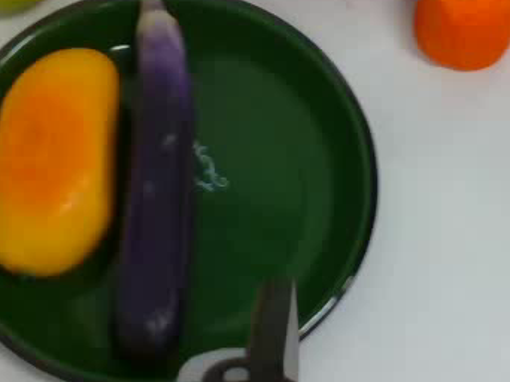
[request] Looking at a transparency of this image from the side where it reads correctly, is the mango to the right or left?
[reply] Left.
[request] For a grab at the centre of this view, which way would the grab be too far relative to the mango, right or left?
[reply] Right.
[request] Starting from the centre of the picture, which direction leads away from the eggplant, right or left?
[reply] Right.
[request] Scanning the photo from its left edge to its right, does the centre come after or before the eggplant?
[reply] After.
